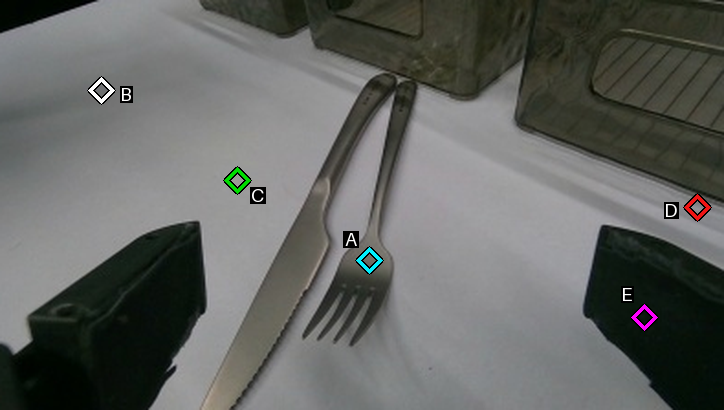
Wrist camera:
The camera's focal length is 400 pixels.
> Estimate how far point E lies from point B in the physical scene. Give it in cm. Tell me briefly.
My estimate is 37.6 centimeters.
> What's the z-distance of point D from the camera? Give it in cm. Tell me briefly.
Roughly 17.0 centimeters.
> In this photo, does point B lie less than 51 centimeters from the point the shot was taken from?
Yes.
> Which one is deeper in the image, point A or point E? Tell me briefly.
Looks like point A.
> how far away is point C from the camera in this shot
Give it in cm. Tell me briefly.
Close to 22.0 centimeters.
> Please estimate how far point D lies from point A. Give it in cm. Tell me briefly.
Around 14.0 centimeters.
